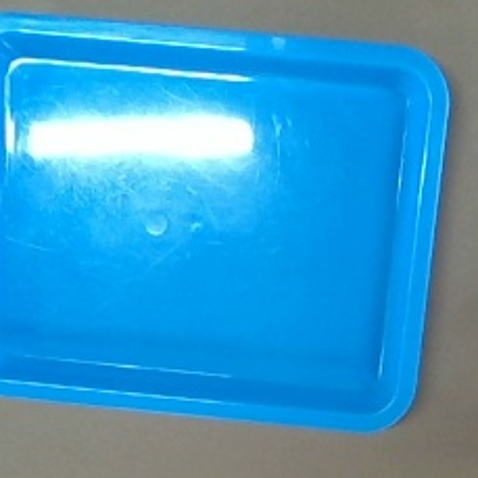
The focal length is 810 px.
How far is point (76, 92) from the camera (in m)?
0.568
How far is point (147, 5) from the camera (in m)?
0.557
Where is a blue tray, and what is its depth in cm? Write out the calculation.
Location: (197, 207)
Edge pixels: (175, 412), (208, 30)
Apparent span = sqrt((208 - 175)**2 + (412 - 30)**2) = 383 px
Real span ~ 26.2 cm
Distance = focal length * real span / apparent span = 810 * 26.2 / 383 = 55.4 cm
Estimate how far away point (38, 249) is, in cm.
58.8
